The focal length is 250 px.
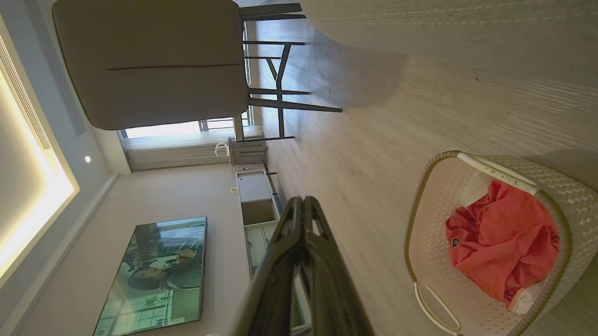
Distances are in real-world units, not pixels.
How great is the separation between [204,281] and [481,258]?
2.238m

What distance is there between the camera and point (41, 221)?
7.410 feet

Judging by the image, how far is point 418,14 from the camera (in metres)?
0.187

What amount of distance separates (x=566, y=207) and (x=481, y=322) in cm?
26.1

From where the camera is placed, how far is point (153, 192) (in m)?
3.238

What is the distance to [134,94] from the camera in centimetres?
79.8

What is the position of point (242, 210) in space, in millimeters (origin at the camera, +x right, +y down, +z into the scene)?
(-587, 436, 2573)

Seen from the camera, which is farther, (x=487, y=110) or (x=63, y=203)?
(x=63, y=203)

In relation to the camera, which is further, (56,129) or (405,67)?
(56,129)

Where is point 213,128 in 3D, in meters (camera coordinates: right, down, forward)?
(-1.264, -0.598, 3.647)

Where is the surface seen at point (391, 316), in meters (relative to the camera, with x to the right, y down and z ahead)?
(0.344, 0.554, 0.917)

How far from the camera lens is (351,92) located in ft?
3.355

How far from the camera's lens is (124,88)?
0.778 metres

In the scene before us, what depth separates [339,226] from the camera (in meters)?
1.318

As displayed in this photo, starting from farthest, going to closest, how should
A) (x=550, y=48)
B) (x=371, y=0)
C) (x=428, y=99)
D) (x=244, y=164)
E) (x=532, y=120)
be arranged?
(x=244, y=164) > (x=428, y=99) > (x=532, y=120) > (x=371, y=0) > (x=550, y=48)

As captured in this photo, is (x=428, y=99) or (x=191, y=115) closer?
(x=428, y=99)

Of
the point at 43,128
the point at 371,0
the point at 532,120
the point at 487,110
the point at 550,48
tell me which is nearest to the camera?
the point at 550,48

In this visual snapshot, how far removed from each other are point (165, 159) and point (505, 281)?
155.22 inches

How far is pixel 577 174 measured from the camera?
0.345m

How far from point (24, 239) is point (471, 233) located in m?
3.200

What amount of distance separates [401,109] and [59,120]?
3.576m

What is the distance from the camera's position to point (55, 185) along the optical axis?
2654mm

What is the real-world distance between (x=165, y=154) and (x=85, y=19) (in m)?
3.167
